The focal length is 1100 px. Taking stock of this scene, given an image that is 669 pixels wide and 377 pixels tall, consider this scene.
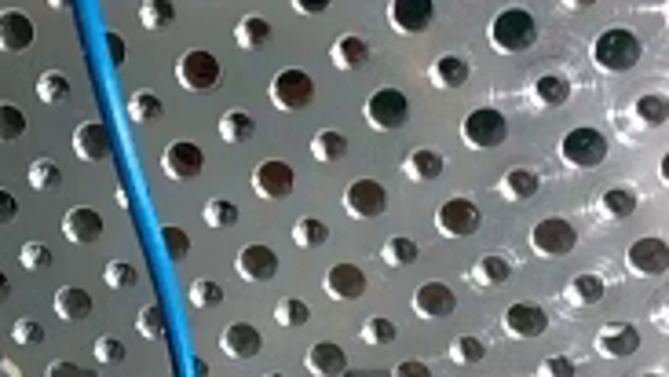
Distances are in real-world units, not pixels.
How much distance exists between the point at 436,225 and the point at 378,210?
0.50 inches

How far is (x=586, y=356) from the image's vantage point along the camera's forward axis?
250 mm

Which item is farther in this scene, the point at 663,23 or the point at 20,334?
the point at 20,334

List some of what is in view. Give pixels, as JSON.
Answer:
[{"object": "blue cable", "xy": [115, 93]}]

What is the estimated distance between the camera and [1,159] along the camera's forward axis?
0.238 metres

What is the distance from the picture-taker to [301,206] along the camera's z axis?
240 millimetres

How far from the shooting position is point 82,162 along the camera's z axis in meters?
0.238

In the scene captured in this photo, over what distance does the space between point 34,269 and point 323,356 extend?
70 mm

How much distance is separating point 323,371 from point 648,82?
93 millimetres

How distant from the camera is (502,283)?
0.245m

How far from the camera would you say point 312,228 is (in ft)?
0.810

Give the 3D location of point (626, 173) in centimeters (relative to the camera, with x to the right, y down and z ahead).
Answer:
(5.9, -0.3, 23.6)

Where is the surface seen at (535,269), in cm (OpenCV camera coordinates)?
(4.3, 1.8, 24.3)

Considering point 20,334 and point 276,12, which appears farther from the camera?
point 20,334

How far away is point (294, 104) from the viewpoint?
23.5 centimetres

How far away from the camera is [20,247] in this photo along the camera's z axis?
245 mm
